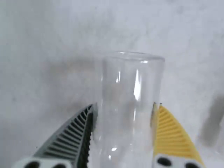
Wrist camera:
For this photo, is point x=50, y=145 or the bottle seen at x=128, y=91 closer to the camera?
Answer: point x=50, y=145
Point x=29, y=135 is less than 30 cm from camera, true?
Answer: yep
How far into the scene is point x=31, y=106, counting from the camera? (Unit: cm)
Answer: approx. 13.1 cm
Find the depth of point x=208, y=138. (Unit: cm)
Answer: approx. 14.2 cm
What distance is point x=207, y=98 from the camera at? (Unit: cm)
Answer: approx. 14.2 cm
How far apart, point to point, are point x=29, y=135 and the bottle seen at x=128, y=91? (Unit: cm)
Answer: approx. 9.1 cm
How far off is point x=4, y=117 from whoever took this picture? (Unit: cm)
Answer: approx. 12.9 cm
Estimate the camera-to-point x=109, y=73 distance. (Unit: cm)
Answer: approx. 13.8 cm
